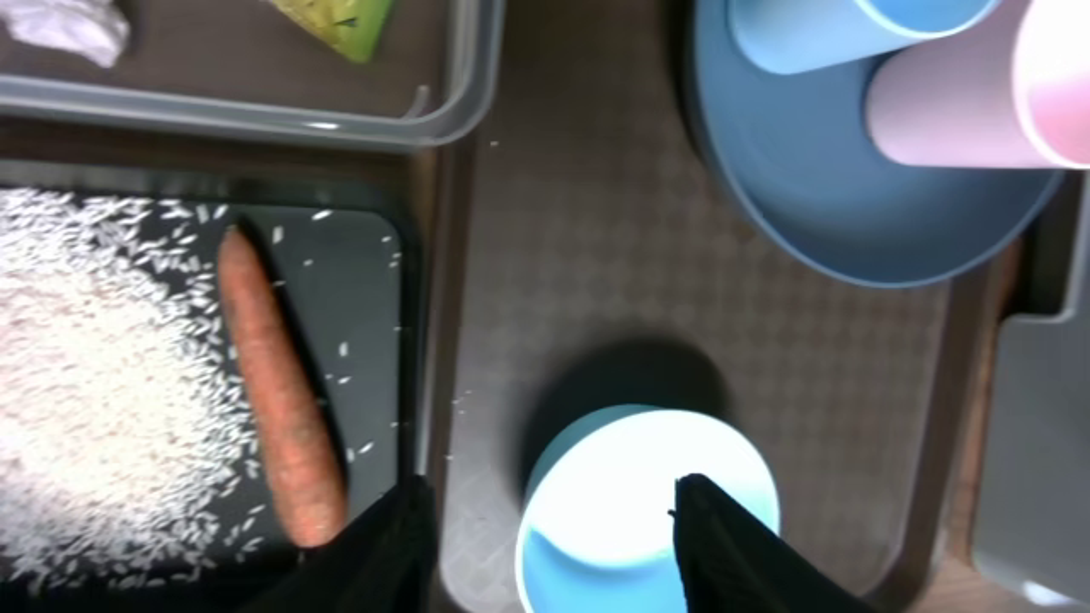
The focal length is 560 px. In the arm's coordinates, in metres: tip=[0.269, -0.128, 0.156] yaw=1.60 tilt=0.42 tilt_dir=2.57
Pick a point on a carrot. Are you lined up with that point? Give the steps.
Carrot: at (280, 406)
Going straight down, the gripper lands at: (459, 340)
Offset right in the picture ≈ -0.073 m
Offset up in the picture ≈ -0.021 m
Picture right, in the arm's axes = (cos(yaw), sin(yaw)) = (cos(1.60), sin(1.60)) = (-0.029, 1.000)
Picture up, in the arm's axes = (-sin(yaw), cos(yaw)) = (-1.000, -0.029)
Move = offset right × picture right + offset up × picture up = -0.073 × (-0.029, 1.000) + (-0.021) × (-1.000, -0.029) = (0.023, -0.072) m
Goal = tip + move = (0.269, -0.128) + (0.023, -0.072) = (0.292, -0.200) m
Length of the move = √(0.023² + (-0.072)²) = 0.076 m
Lined up (within 0.02 m)? 0.076 ≥ 0.02, so no
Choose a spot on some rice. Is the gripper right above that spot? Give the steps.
Rice: at (103, 401)
Going straight down, the gripper lands at: (459, 340)
Offset right in the picture ≈ -0.143 m
Offset up in the picture ≈ -0.021 m
Picture right, in the arm's axes = (cos(yaw), sin(yaw)) = (cos(1.60), sin(1.60)) = (-0.029, 1.000)
Picture up, in the arm's axes = (-sin(yaw), cos(yaw)) = (-1.000, -0.029)
Move = offset right × picture right + offset up × picture up = -0.143 × (-0.029, 1.000) + (-0.021) × (-1.000, -0.029) = (0.025, -0.142) m
Goal = tip + move = (0.269, -0.128) + (0.025, -0.142) = (0.294, -0.270) m
Length of the move = √(0.025² + (-0.142)²) = 0.144 m
Lined up (within 0.02 m)? 0.144 ≥ 0.02, so no
